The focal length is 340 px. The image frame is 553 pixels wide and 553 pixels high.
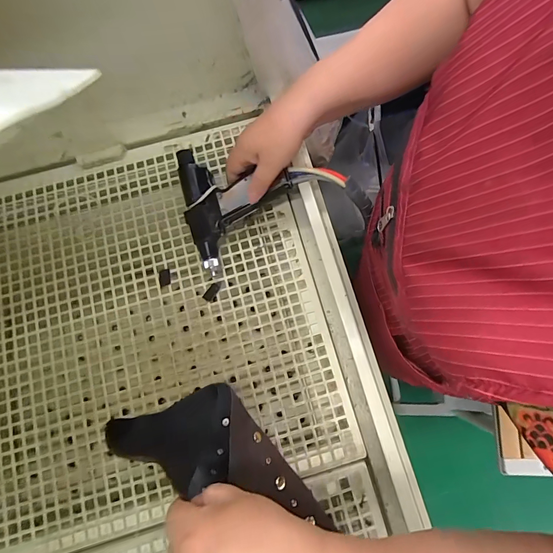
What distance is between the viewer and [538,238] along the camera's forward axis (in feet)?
0.52

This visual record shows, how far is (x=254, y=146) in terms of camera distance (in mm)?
354

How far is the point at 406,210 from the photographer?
25.0 centimetres

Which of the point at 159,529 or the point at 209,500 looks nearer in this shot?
the point at 209,500

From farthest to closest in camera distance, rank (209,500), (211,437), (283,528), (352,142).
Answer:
1. (352,142)
2. (211,437)
3. (209,500)
4. (283,528)

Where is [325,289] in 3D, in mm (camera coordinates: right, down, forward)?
(61, 15, 417)

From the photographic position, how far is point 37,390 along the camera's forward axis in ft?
1.37

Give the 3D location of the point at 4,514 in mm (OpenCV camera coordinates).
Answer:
(-285, 249, 395)

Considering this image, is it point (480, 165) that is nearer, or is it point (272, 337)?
point (480, 165)

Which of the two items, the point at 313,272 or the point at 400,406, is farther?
the point at 400,406

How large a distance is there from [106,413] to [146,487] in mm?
90

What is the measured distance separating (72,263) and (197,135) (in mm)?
229

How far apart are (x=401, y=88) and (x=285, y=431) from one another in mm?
389

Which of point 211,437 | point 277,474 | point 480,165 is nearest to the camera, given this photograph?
point 480,165

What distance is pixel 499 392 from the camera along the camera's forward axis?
172 millimetres

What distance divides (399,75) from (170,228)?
314 mm

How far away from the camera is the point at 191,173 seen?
41.0 centimetres

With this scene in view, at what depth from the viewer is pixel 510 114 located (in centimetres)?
17.6

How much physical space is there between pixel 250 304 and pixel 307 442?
165mm

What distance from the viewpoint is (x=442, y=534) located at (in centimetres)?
23.8

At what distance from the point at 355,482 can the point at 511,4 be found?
43.0 centimetres

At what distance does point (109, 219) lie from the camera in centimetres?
44.7

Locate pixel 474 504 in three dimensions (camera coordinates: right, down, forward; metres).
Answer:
(0.534, 0.611, 0.931)
